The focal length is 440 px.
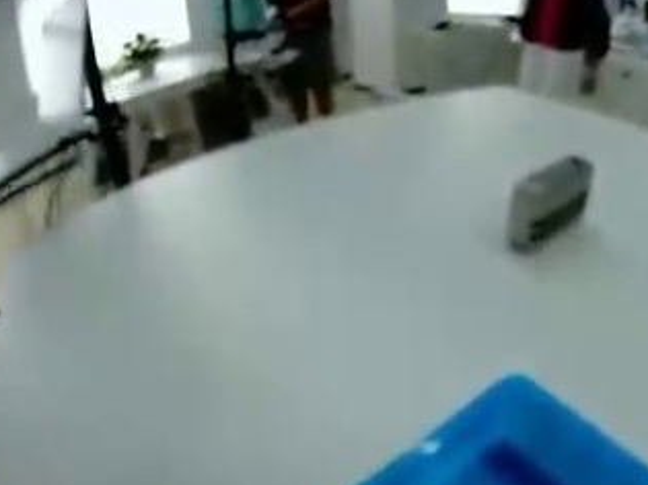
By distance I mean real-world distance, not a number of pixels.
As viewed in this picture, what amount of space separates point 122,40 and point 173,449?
418.7cm

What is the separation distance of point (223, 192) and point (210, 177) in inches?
2.75

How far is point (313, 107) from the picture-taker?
8.574ft

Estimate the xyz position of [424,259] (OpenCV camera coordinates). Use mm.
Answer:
(89, 15, 381)

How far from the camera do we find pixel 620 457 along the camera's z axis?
0.14m

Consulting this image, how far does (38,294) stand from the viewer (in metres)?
0.43

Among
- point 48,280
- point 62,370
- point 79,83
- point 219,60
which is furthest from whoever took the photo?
point 219,60

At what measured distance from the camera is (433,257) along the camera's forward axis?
1.254 ft

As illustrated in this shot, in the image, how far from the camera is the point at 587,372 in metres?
0.25

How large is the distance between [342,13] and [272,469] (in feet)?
15.04

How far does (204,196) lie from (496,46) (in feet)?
5.52

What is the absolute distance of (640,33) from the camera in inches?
150.15

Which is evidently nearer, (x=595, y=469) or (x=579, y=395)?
(x=595, y=469)

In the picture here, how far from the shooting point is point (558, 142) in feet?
2.08

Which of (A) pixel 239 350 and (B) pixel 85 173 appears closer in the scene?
(A) pixel 239 350

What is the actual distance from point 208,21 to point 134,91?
228.2 cm

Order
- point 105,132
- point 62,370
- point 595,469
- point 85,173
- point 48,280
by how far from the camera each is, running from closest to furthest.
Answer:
point 595,469 < point 62,370 < point 48,280 < point 105,132 < point 85,173

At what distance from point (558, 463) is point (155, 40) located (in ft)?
10.58

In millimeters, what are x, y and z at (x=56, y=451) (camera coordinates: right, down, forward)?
(-204, 136, 248)

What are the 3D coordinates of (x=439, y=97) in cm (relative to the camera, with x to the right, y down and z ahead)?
(24.1, -33.0, 91.3)

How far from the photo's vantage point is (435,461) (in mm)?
174

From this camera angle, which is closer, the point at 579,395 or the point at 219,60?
the point at 579,395

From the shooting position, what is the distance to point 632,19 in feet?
12.68
